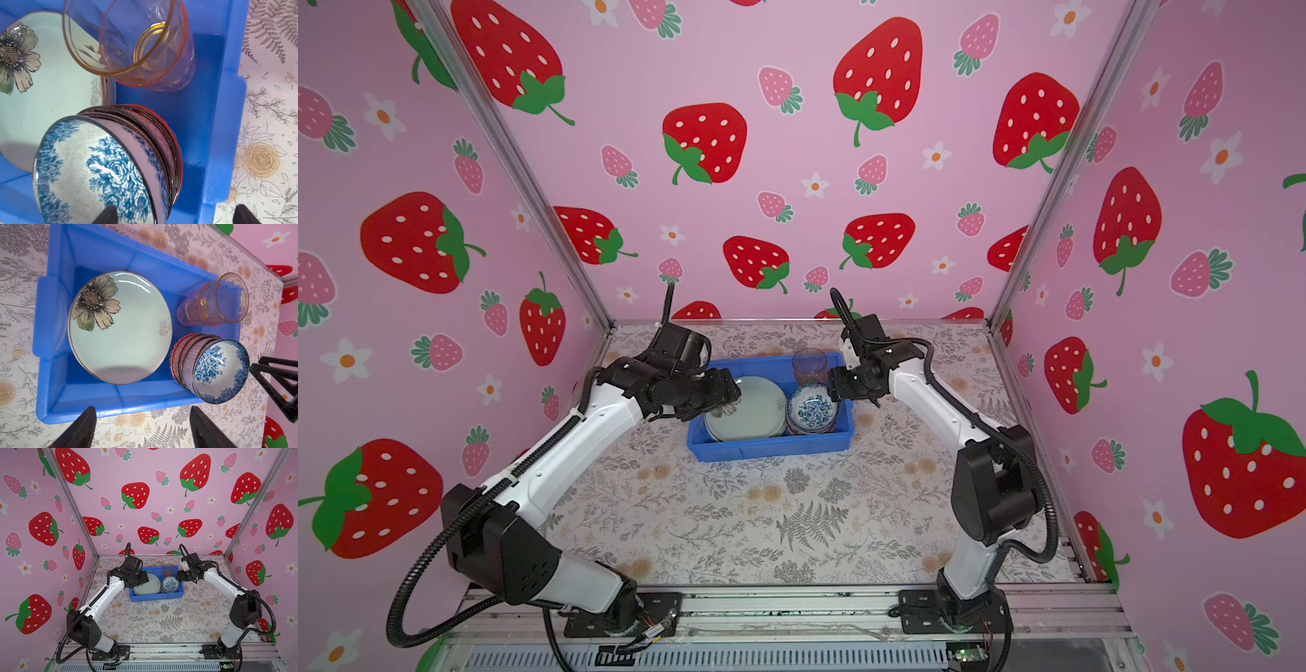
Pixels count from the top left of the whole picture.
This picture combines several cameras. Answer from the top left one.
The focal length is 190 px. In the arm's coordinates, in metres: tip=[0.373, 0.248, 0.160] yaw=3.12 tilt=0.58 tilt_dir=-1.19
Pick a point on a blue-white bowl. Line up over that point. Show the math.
Blue-white bowl: pixel (98, 178)
Where the gripper would land: (201, 161)
Offset right in the image ~ -0.088 m
Offset up in the image ~ -0.003 m
Image right, in the arm's axes = (cos(yaw), sin(yaw)) = (cos(3.12), sin(3.12)) = (-1.000, 0.022)
Image up, in the arm's axes = (-sin(yaw), cos(yaw)) = (-0.022, -1.000)
Move = offset right * image right + offset up * image up = -0.088 * (-1.000, 0.022) + (-0.003) * (-0.022, -1.000) = (0.088, 0.001) m
Target = tip + move = (0.373, 0.248) + (0.088, 0.001) = (0.461, 0.249) m
Distance to move = sqrt(0.088**2 + 0.001**2) = 0.088 m
Lined up to begin with (within 0.02 m)? 0.088 >= 0.02, so no
